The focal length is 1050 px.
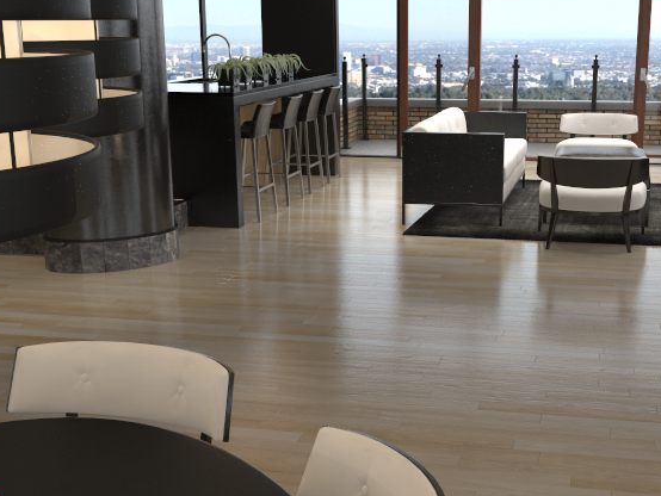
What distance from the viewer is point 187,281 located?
6.77 m

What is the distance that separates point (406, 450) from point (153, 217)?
3.62 meters

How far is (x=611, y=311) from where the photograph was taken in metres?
5.91

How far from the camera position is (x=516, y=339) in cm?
543

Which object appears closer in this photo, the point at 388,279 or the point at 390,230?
the point at 388,279

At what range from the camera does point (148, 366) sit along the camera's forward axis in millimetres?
2698

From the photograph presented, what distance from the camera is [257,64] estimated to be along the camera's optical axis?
9.68 m

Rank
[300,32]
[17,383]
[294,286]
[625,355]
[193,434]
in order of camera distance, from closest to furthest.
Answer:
[17,383]
[193,434]
[625,355]
[294,286]
[300,32]

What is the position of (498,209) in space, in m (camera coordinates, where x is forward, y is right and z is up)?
(9.13, 1.46, 0.34)

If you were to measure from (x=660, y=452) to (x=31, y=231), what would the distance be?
3.42m

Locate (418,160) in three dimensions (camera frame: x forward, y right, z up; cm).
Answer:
(841, 70, 69)

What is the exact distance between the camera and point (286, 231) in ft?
27.4

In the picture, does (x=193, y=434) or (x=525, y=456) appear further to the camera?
(x=193, y=434)

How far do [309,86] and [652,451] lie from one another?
6869mm

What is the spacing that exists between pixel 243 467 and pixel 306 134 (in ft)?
26.8

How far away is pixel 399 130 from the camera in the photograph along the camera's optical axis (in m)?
12.6

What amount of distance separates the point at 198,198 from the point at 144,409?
5923 mm

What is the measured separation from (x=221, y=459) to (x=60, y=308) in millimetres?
4328

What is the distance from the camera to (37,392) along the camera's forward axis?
2.73 metres

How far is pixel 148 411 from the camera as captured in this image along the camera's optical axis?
270 cm

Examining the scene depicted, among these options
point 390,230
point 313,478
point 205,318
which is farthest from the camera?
point 390,230

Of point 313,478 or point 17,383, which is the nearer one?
point 313,478

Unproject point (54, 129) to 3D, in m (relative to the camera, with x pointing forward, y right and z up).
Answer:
(1.79, -0.46, 0.20)
